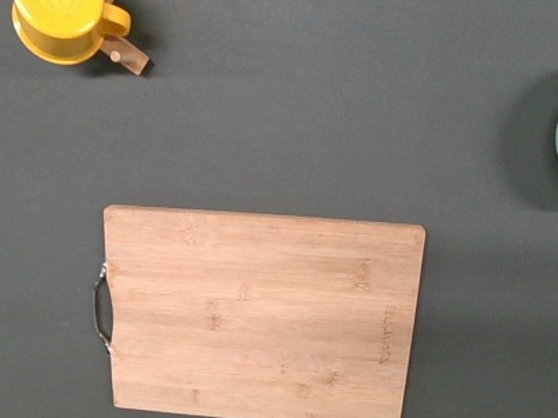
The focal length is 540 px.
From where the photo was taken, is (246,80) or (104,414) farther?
(104,414)

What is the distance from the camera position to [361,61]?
0.521 metres

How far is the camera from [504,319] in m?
0.558

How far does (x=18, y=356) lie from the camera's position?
61.5 centimetres

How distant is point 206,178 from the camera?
55.5 cm

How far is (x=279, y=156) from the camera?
0.545 m

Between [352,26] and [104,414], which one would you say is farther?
[104,414]

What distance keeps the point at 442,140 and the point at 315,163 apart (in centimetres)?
12.6

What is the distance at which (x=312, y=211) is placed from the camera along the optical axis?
552mm

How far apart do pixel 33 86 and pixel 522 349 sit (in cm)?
58.0

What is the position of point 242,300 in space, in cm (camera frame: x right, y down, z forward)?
(-3.9, 9.8, 56.7)

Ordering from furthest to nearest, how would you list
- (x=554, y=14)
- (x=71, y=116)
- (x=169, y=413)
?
1. (x=169, y=413)
2. (x=71, y=116)
3. (x=554, y=14)

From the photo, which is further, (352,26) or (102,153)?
(102,153)

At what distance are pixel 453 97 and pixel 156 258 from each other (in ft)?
1.114

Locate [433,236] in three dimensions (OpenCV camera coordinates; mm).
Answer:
(158, 29, 547)

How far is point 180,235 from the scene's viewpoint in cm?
55.9

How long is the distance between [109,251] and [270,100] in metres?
0.232

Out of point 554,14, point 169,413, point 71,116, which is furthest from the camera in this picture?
point 169,413

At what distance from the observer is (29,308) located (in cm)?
60.1

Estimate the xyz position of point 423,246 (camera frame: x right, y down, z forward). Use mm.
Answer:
(147, 38, 542)

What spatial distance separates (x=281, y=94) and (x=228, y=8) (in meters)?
0.093

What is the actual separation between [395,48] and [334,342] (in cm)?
30.3

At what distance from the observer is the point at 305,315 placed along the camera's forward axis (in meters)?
0.564
